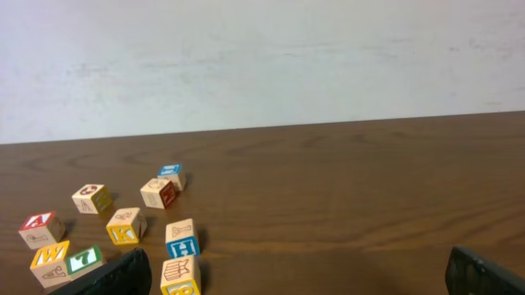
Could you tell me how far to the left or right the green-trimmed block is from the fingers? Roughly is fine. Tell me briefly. Best guess: 20 cm left.
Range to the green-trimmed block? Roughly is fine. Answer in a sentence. The green-trimmed block sits about 29 cm away.
